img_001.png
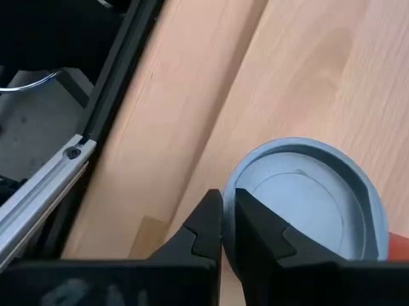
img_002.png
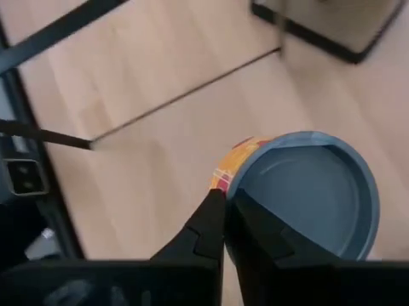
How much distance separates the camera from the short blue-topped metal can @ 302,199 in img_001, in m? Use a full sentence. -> The z-distance from the camera to the short blue-topped metal can @ 302,199 in img_001 is 0.116 meters.
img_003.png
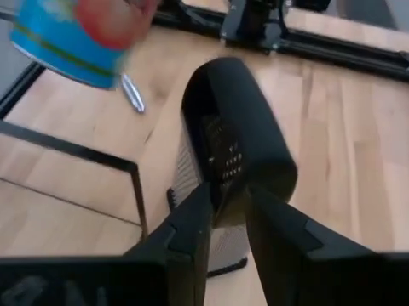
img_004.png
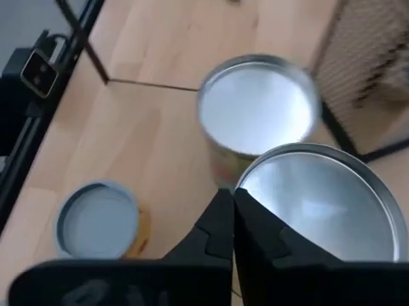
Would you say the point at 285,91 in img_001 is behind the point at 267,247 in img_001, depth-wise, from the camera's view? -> yes
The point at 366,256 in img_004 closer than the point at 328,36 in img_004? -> yes
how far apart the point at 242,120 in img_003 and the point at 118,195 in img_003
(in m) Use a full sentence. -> In the real scene, the point at 242,120 in img_003 and the point at 118,195 in img_003 are separated by 0.274 meters, point to point.
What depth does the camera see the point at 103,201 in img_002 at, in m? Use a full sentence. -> From where the picture was taken, the point at 103,201 in img_002 is about 0.319 meters away.
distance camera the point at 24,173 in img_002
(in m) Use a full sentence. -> The z-distance from the camera to the point at 24,173 in img_002 is 0.306 meters.
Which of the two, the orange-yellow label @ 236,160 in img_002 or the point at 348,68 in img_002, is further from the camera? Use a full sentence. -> Of the orange-yellow label @ 236,160 in img_002 and the point at 348,68 in img_002, the more distant from the viewpoint is the point at 348,68 in img_002.
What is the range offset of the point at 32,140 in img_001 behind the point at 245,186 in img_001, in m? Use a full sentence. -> Along the optical axis, the point at 32,140 in img_001 is offset behind the point at 245,186 in img_001 by 0.883 meters.
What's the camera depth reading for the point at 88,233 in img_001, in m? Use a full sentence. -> Relative to the camera, the point at 88,233 in img_001 sits at a depth of 0.225 meters.
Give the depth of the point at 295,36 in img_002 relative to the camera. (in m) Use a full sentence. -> From where the picture was taken, the point at 295,36 in img_002 is about 0.276 meters away.
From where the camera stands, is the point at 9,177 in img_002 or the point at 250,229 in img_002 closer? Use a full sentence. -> Comparing the point at 9,177 in img_002 with the point at 250,229 in img_002, the nearer to the camera is the point at 250,229 in img_002.
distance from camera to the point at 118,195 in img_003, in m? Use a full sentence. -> Looking through the camera, the point at 118,195 in img_003 is about 0.384 meters away.
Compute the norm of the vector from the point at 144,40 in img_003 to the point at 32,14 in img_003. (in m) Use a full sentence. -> The direct distance between the point at 144,40 in img_003 and the point at 32,14 in img_003 works out to 0.441 meters.
